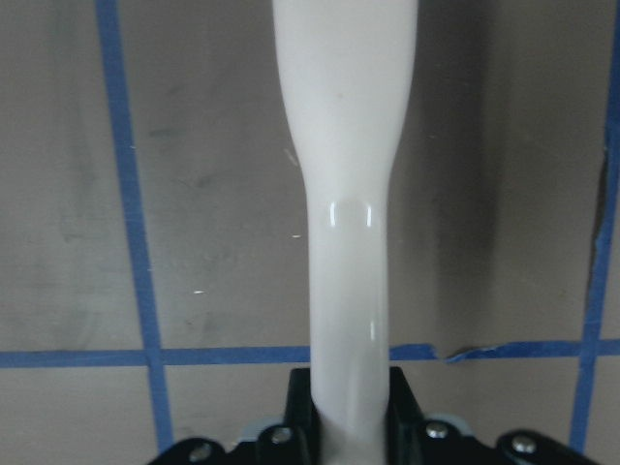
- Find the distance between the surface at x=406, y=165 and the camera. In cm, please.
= 21.9
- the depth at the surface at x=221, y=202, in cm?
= 22.4
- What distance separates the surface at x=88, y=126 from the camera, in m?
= 0.216
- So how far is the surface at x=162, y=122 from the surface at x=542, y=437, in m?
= 0.195
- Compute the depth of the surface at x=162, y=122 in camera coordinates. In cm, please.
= 21.5
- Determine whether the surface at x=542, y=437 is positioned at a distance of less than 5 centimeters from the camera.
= no
